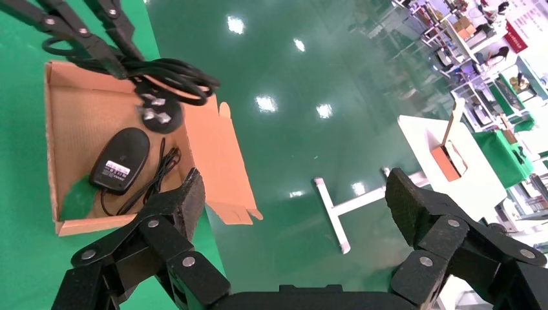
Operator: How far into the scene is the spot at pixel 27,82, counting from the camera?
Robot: 41.9 centimetres
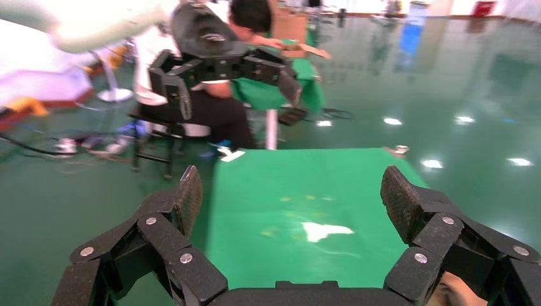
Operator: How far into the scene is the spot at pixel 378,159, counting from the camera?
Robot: 90.9 centimetres
